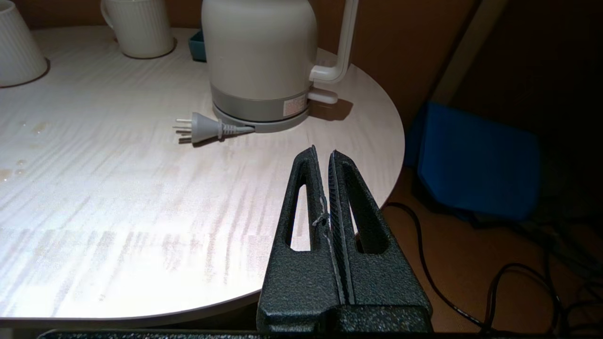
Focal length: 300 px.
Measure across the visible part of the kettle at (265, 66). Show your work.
Real size ≈ 16.7 cm
Endpoints: (208, 66), (347, 66)
Size in pixels = 347 - 208 = 139 px
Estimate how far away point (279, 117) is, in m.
0.385
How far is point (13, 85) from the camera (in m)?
0.447
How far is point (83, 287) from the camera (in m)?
0.238
